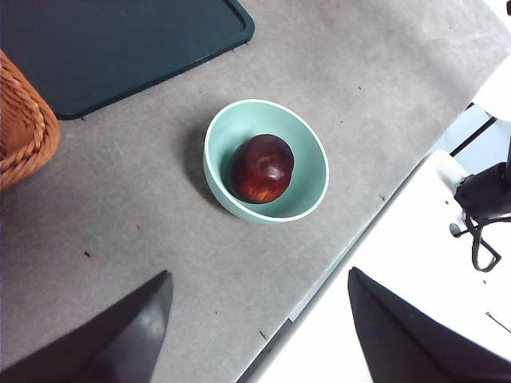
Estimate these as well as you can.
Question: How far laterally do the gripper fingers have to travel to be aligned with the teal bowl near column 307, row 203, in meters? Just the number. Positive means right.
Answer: +0.042

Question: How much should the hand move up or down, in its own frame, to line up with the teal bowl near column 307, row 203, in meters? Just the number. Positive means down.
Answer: +0.056

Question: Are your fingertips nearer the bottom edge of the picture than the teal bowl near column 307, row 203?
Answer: yes

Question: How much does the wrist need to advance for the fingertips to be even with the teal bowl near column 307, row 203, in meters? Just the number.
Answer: 0.204

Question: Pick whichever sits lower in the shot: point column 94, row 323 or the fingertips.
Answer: point column 94, row 323

